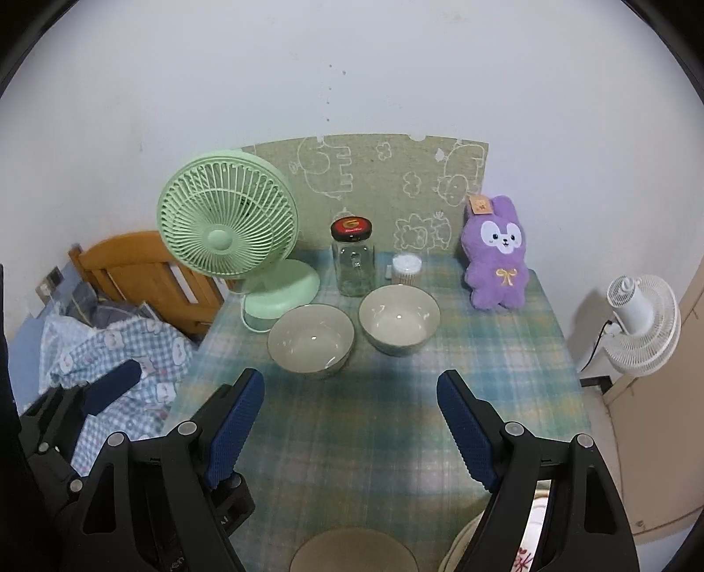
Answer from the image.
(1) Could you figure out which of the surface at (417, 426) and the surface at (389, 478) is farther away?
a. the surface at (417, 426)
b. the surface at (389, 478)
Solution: a
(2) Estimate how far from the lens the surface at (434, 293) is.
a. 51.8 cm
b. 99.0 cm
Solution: a
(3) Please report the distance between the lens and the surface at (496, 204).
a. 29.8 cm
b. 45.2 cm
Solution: b
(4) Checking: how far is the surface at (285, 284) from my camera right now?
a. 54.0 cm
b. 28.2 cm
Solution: a
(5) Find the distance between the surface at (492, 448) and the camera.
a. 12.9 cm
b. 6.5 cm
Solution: b
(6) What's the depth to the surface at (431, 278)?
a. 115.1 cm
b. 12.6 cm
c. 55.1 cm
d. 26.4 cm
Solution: c
